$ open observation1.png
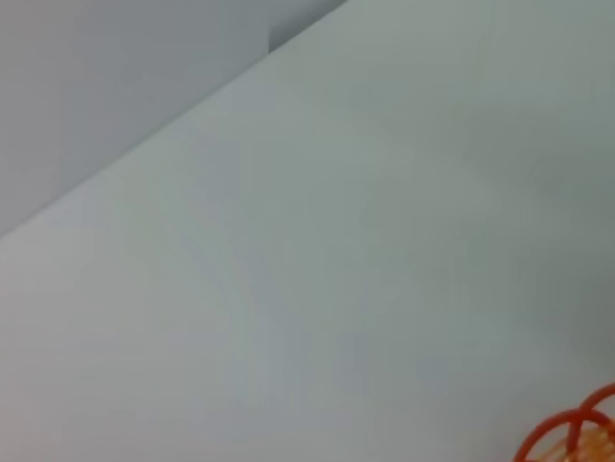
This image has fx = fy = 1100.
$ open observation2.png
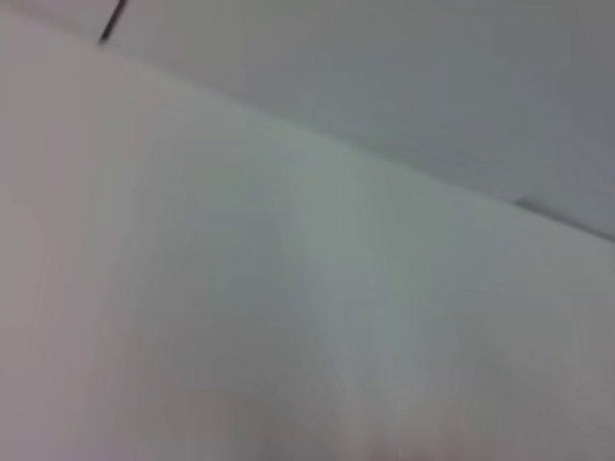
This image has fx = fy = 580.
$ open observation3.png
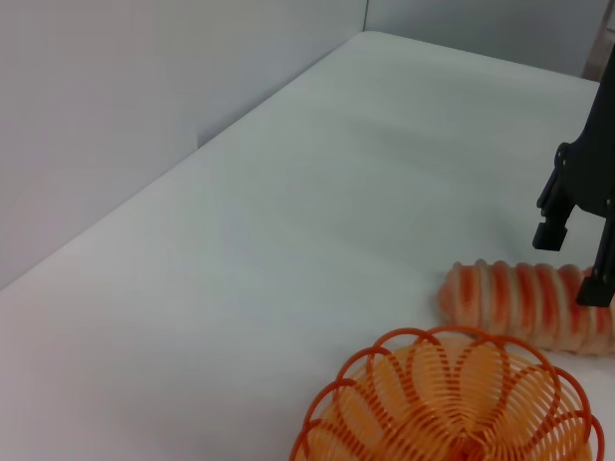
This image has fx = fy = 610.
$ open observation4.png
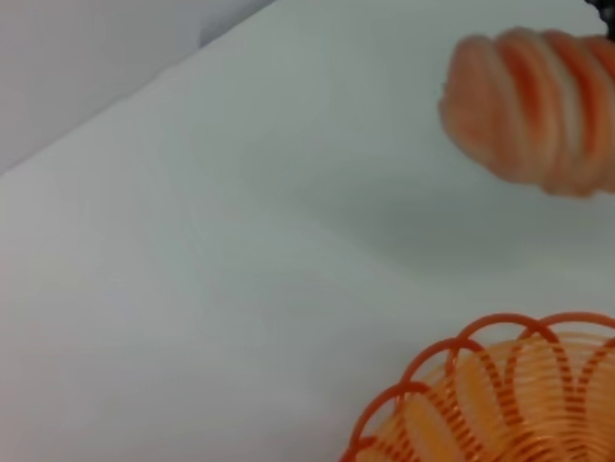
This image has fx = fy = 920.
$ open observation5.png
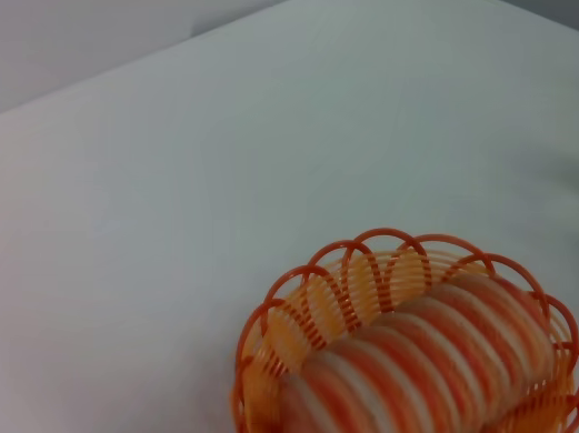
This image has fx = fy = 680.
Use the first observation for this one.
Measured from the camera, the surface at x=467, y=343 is 42.5 cm away.
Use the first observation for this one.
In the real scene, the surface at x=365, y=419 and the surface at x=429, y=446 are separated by 2.5 cm, point to point.
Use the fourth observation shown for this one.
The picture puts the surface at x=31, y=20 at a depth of 43.5 cm.
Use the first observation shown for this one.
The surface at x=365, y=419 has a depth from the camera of 39.5 cm.
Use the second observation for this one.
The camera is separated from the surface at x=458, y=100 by 41.8 cm.
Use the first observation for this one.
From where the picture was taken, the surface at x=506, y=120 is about 54.5 cm away.
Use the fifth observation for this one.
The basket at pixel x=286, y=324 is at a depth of 29.6 cm.
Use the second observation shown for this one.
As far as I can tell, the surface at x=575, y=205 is 57.3 cm from the camera.
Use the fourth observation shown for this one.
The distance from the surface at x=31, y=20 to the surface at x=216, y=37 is 16.7 cm.
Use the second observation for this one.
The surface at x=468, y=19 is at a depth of 35.7 cm.
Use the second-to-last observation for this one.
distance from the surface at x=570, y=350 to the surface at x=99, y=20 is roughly 28.9 cm
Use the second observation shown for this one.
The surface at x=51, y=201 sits 25.3 cm from the camera.
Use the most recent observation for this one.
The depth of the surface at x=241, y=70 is 54.1 cm.
